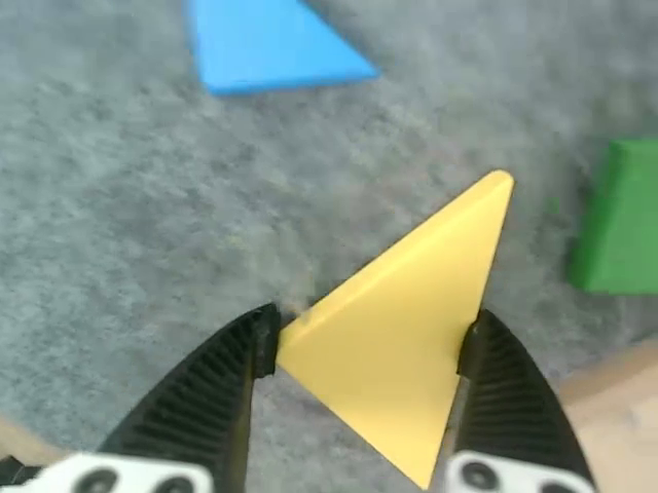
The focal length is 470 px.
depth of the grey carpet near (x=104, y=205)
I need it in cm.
11.9
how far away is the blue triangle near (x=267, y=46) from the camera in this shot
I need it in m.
0.095
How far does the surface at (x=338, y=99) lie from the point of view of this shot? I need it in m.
0.108
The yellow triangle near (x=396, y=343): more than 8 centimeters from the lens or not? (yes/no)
yes
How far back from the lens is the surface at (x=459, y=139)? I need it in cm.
11.2
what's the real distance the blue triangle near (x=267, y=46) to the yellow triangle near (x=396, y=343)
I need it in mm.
79
